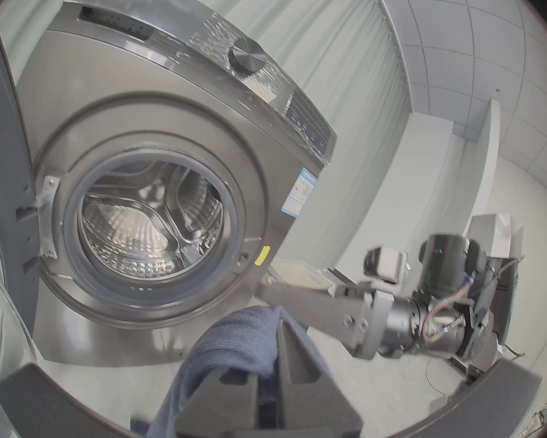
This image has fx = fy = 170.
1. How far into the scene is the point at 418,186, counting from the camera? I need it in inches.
It's about 72.5 inches away.
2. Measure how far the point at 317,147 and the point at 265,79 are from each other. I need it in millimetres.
I get 185 millimetres.
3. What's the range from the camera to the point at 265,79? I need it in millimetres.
Its depth is about 239 millimetres.
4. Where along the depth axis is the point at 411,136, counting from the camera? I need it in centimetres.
Roughly 193.5 centimetres from the viewpoint.
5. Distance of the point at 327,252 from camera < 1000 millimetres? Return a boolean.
false
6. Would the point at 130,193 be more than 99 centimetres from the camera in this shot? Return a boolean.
false
